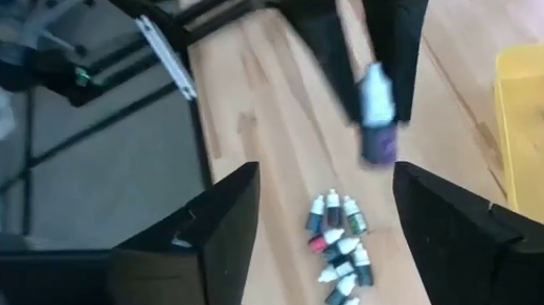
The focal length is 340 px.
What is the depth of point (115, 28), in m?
2.121
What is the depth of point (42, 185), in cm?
190.5
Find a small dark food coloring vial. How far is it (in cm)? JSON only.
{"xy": [314, 224], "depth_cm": 43.6}
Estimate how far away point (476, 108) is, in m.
0.425
